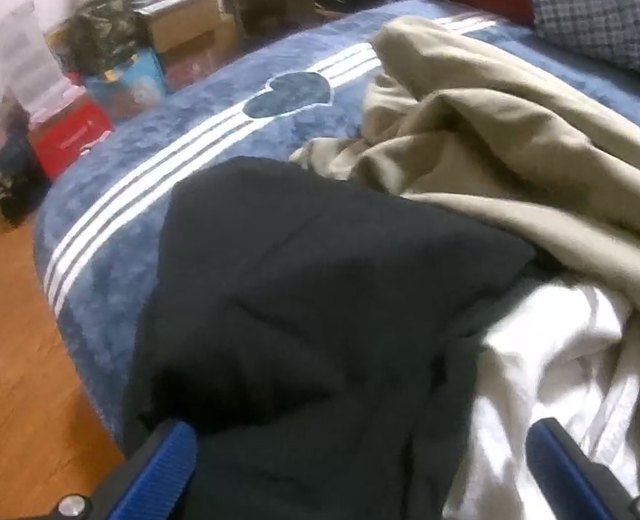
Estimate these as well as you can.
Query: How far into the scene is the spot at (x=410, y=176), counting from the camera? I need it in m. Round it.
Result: Relative to the camera, the spot at (x=410, y=176) sits at a depth of 0.23 m.
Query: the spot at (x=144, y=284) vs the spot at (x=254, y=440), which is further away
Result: Of the spot at (x=144, y=284) and the spot at (x=254, y=440), the more distant from the viewpoint is the spot at (x=144, y=284).
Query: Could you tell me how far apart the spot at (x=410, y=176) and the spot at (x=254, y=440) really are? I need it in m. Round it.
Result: distance from the spot at (x=410, y=176) to the spot at (x=254, y=440) is roughly 0.17 m
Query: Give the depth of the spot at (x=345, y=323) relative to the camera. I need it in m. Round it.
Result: Seen from the camera, the spot at (x=345, y=323) lies at a depth of 0.13 m.
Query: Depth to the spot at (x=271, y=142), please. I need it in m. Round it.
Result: The distance from the camera to the spot at (x=271, y=142) is 0.35 m.
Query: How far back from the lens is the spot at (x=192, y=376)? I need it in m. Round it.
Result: The distance from the camera to the spot at (x=192, y=376) is 0.12 m.
